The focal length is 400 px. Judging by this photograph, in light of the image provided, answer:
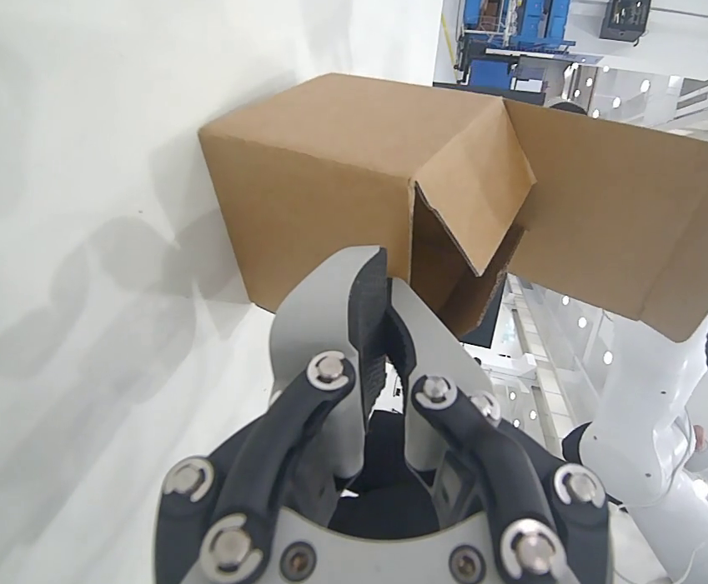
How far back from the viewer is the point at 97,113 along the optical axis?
9.9cm

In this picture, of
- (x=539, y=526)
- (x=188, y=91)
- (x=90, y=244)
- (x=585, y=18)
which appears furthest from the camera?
(x=585, y=18)

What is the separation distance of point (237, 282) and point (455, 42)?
724.3cm

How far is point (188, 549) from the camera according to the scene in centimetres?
6.5

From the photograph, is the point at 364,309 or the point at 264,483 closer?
the point at 264,483

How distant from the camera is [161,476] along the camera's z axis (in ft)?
0.478

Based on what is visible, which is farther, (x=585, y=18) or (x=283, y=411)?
(x=585, y=18)

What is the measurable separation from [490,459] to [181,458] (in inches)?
5.07

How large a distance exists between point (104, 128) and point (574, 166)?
177 millimetres

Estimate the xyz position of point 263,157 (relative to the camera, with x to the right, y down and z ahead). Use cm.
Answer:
(-2.9, -4.3, 12.9)

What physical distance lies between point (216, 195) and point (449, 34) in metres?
6.249

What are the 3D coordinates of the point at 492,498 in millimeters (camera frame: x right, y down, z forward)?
(23, 35, 65)

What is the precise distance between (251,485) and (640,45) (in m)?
8.335

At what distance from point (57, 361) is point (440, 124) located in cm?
13.3

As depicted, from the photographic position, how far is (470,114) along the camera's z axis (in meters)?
0.142

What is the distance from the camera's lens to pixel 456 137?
129mm

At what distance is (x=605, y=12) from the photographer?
581.8cm

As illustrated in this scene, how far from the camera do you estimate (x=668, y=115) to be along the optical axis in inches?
241.45

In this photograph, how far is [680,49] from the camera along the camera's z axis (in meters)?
5.578

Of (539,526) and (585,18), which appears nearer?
(539,526)

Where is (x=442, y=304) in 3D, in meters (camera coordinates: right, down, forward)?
(0.042, 0.006, 0.186)

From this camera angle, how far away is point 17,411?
9.2 cm

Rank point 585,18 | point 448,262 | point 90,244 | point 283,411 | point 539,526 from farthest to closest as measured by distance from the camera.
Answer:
1. point 585,18
2. point 448,262
3. point 90,244
4. point 283,411
5. point 539,526
